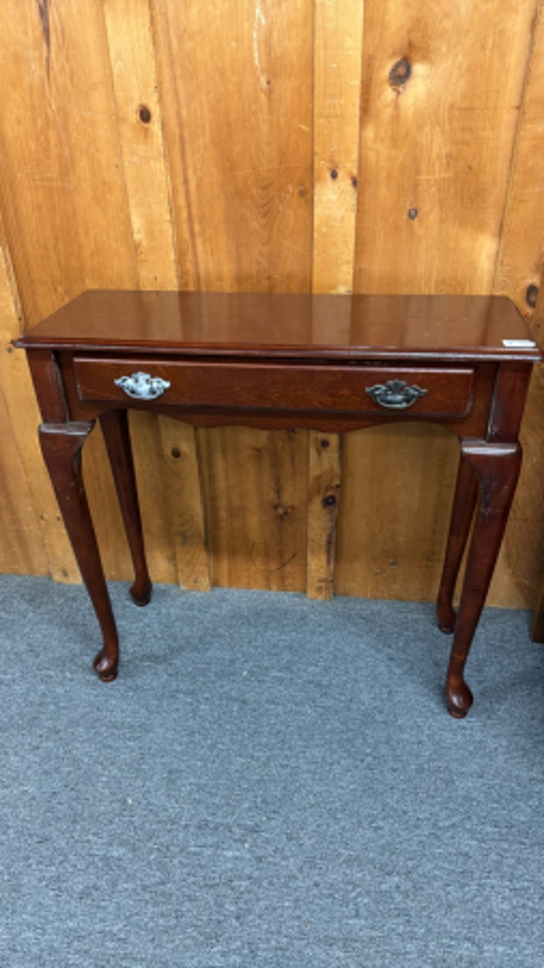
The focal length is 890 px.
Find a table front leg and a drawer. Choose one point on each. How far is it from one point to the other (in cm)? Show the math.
Table front leg: at (480, 556), depth ≈ 148.4 cm
Drawer: at (276, 388), depth ≈ 137.0 cm
Offset in the image plane ≈ 43.2 cm
Depth offset = 148.4 - 137.0 = 11.4 cm
Total distance = √(offset in the image plane² + depth offset²) = √(43.2² + 11.4²) = 44.7 cm
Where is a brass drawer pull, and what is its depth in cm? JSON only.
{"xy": [394, 394], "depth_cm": 134.6}
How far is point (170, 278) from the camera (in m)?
1.669
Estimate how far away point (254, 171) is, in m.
1.565
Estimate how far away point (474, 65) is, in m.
1.451
